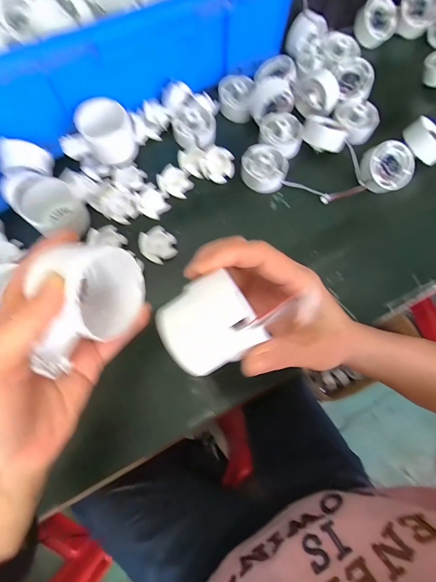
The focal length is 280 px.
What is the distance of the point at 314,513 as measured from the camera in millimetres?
260

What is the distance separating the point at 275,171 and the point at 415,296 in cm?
22.6

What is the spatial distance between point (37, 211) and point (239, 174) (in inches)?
9.85

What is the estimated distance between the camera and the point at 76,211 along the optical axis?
342mm

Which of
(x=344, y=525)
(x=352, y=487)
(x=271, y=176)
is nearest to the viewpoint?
(x=344, y=525)

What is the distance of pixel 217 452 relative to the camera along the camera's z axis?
2.316 feet

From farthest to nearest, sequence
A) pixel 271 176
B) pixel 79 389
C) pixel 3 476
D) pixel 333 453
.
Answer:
pixel 333 453, pixel 271 176, pixel 79 389, pixel 3 476

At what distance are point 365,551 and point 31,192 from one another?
45.8 centimetres

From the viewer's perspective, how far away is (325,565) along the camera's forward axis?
213mm

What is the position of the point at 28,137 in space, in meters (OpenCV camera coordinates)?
(-0.225, -0.183, 0.332)

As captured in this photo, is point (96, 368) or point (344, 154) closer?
point (96, 368)

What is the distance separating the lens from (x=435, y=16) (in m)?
0.438

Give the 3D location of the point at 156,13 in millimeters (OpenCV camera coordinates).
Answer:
(-67, -301, 302)

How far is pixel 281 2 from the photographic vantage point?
1.123 ft

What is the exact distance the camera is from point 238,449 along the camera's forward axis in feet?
1.993

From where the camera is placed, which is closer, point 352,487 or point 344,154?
point 344,154

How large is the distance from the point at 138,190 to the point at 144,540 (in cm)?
49.7

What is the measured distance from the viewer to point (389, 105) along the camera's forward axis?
1.697 ft

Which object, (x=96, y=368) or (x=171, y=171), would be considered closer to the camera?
(x=96, y=368)

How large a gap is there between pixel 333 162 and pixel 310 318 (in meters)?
0.289

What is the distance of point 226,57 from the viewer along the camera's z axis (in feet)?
1.233

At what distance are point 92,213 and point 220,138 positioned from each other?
211 mm

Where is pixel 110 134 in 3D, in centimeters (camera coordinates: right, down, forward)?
(-12.7, -18.4, 33.0)
